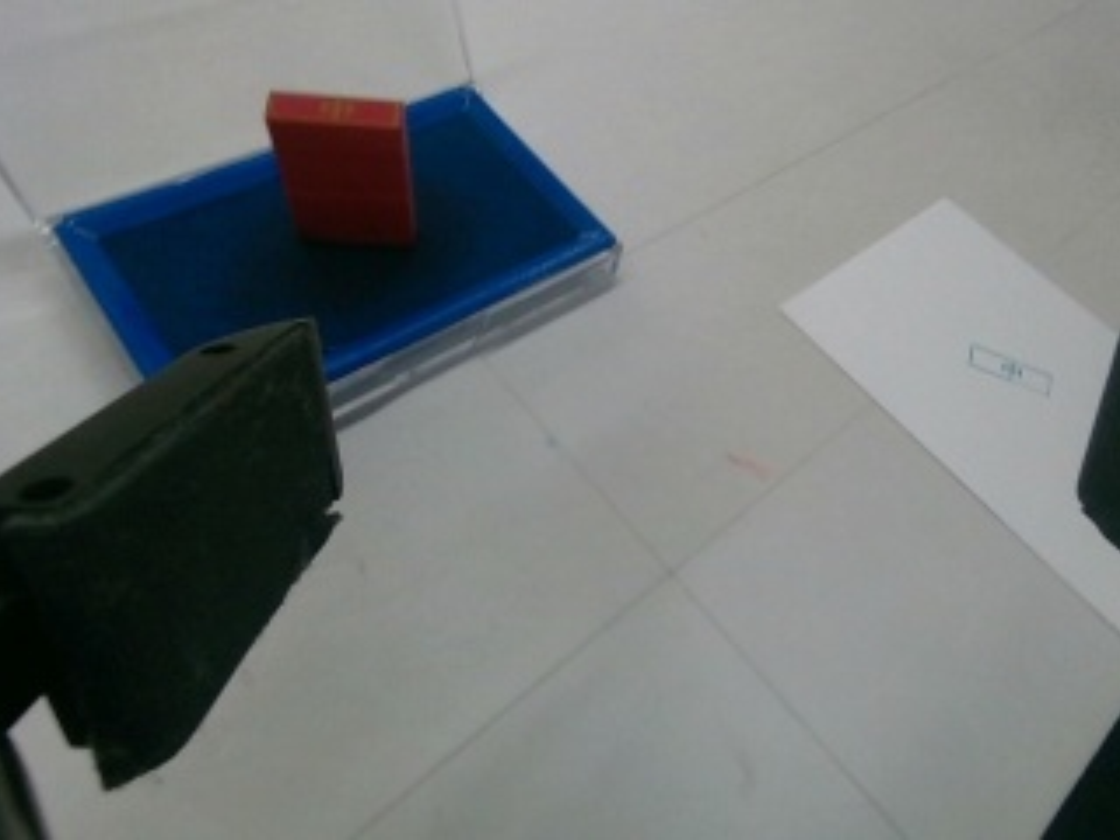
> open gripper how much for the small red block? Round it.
3 cm
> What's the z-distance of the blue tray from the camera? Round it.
21 cm
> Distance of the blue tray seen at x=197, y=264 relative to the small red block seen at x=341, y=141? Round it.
6 cm
